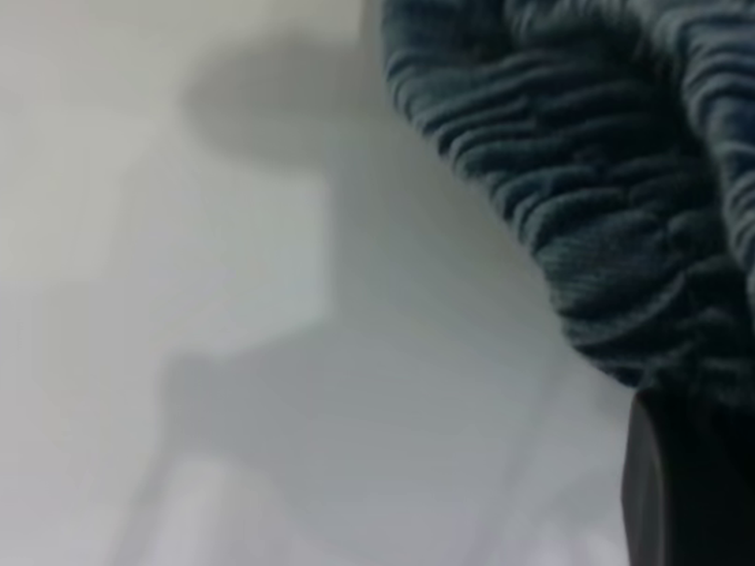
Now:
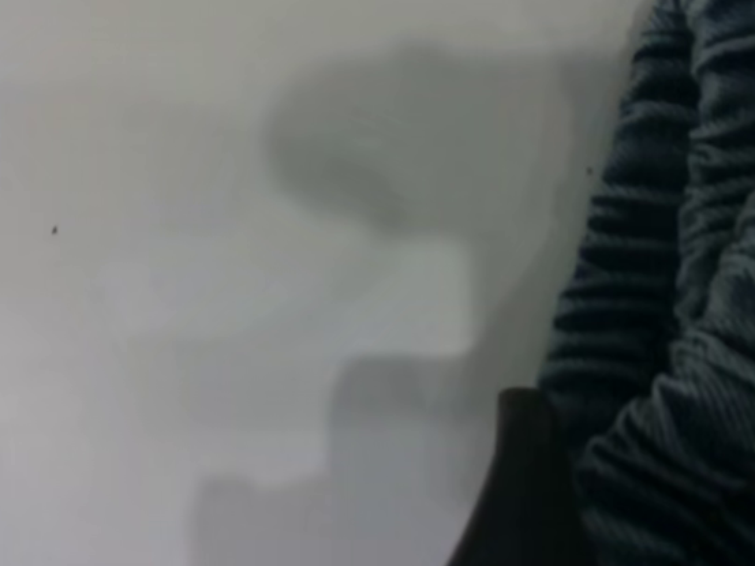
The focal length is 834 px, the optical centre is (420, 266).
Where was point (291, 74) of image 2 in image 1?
out of view
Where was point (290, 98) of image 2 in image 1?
out of view
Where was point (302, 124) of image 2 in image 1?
out of view
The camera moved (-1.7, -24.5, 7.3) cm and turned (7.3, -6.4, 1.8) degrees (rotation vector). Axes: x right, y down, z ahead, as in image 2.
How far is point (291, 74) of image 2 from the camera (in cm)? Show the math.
In image 1: out of view, so can't triangulate
Depth ≈ 14.3 cm
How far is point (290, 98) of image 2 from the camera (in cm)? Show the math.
In image 1: out of view, so can't triangulate
Depth ≈ 14.3 cm
